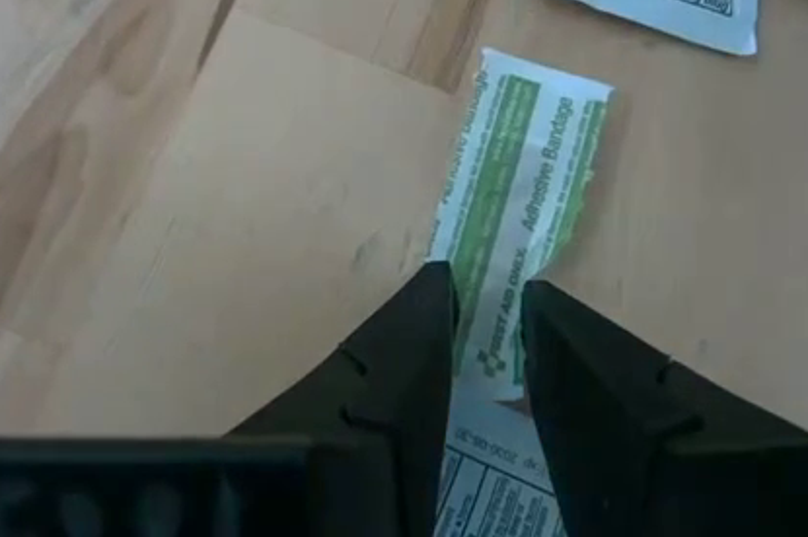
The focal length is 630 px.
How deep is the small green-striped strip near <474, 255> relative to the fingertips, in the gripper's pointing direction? Around 0.010 metres to go.
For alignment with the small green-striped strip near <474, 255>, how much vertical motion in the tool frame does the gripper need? Nudge it 0.005 metres up.
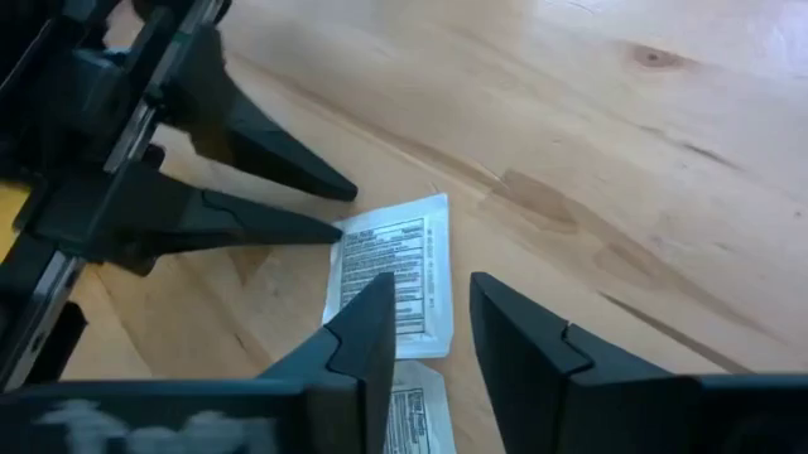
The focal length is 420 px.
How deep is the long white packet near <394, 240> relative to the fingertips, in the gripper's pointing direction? Around 0.047 metres to go.
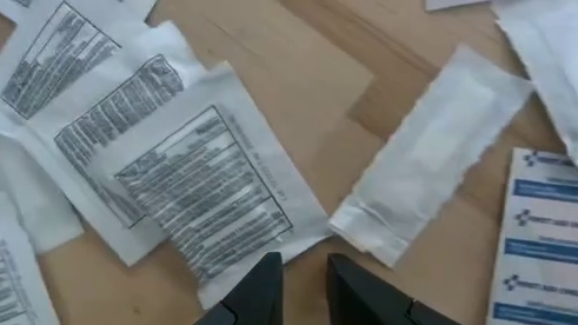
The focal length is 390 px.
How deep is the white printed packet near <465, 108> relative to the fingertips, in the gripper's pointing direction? Around 0.009 metres to go.
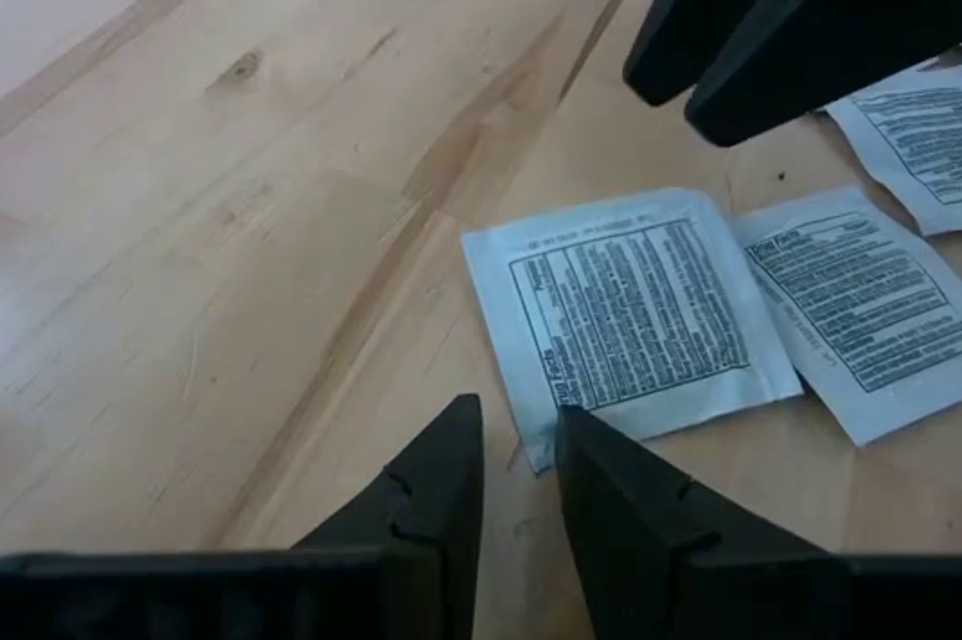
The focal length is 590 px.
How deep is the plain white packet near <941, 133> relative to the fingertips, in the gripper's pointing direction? Around 0.061 metres to go.
